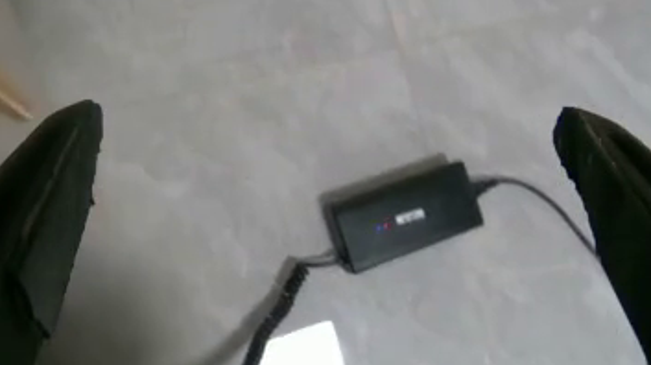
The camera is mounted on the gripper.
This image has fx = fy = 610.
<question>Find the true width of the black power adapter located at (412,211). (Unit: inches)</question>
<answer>Approximately 4 in.</answer>
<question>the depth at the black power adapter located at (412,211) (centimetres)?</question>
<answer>Around 85 cm.</answer>
